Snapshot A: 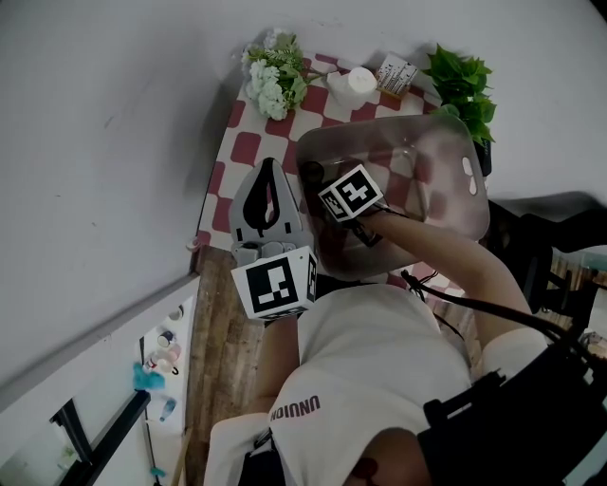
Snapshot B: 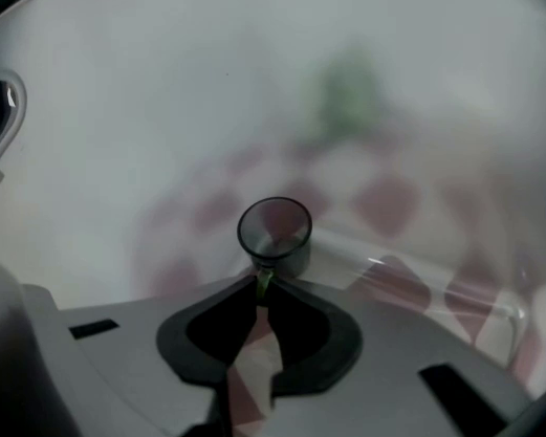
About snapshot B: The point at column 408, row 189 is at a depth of 13.8 cm.
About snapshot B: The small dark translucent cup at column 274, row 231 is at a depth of 13.9 cm.
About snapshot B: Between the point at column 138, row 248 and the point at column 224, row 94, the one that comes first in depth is the point at column 224, row 94.
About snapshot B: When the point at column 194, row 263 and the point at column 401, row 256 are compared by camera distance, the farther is the point at column 194, row 263.
